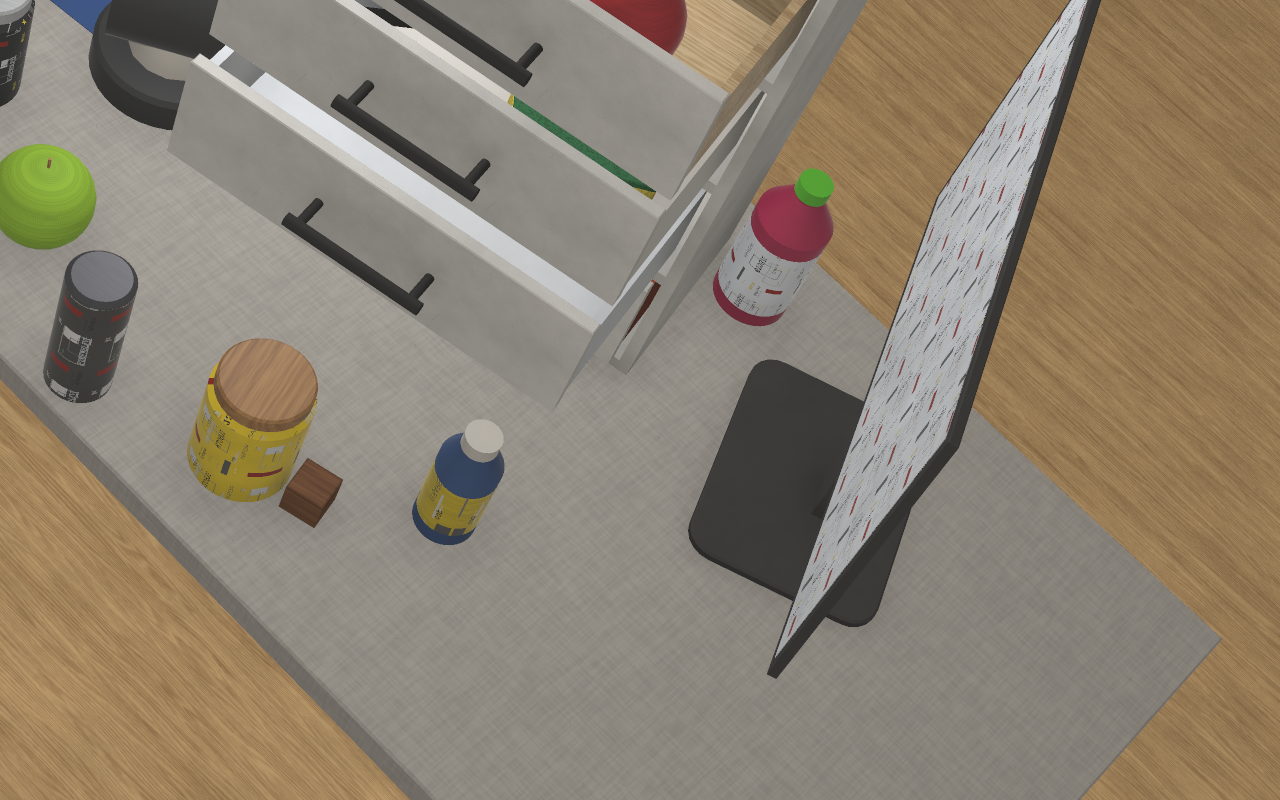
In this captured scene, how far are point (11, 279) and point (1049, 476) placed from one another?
170.4 centimetres

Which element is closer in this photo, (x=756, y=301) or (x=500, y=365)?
(x=500, y=365)

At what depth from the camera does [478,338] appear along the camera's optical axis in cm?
184.7

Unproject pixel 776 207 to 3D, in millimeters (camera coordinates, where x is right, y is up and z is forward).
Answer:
(114, 161, 2062)

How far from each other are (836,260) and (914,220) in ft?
0.52

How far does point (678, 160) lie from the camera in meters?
1.66

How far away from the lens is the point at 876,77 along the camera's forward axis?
3.59 m

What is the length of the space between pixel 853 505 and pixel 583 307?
11.07 inches

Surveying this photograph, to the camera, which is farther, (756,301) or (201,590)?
(201,590)

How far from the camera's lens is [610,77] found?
5.383 ft

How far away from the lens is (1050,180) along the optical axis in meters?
3.58

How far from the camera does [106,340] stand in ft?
5.99

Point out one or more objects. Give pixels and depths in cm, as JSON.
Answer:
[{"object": "monitor", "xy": [908, 390], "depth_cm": 180.0}, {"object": "can", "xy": [90, 326], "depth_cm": 180.6}]

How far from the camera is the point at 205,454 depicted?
1.85 m

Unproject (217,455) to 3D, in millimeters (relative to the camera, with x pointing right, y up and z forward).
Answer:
(-315, -41, 1843)

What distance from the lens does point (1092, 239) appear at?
354.6 centimetres

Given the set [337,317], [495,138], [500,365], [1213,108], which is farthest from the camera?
[1213,108]

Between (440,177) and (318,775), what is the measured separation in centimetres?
114.8
